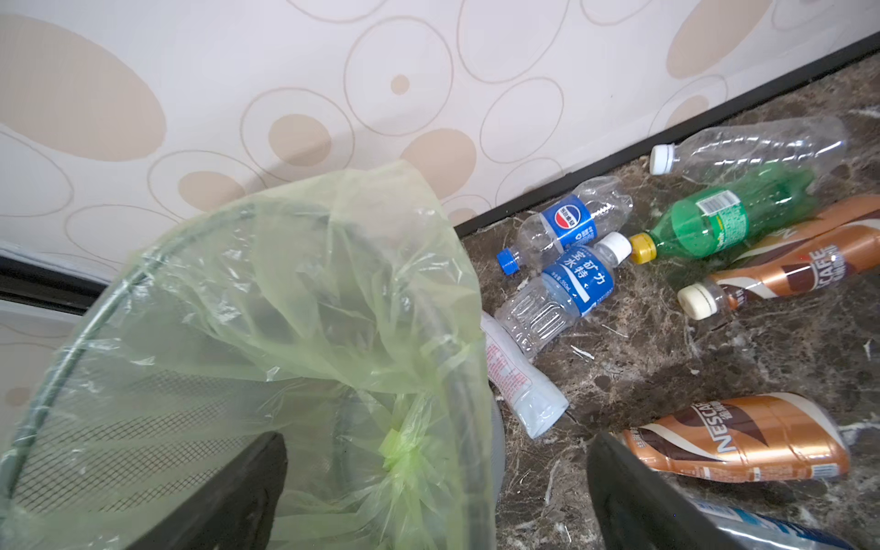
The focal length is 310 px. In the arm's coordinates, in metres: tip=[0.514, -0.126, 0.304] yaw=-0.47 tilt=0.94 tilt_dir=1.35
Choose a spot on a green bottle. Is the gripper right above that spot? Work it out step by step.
Green bottle: at (729, 214)
Going straight down, the gripper lands at: (441, 451)
Offset right in the image ≈ 0.229 m
Offset up in the image ≈ 0.179 m
Image right, in the arm's axes = (cos(yaw), sin(yaw)) = (cos(-0.47), sin(-0.47)) = (0.892, -0.453)
Image up, in the arm's axes = (-sin(yaw), cos(yaw)) = (0.453, 0.892)
Move = offset right · image right + offset up · image up = 0.229 · (0.892, -0.453) + 0.179 · (0.453, 0.892) = (0.285, 0.056) m
New position = tip + move = (0.514, -0.126) + (0.285, 0.056) = (0.799, -0.070) m
Distance to move = √(0.285² + 0.056²) = 0.290 m
Lined up (within 0.02 m)? 0.290 ≥ 0.02, so no
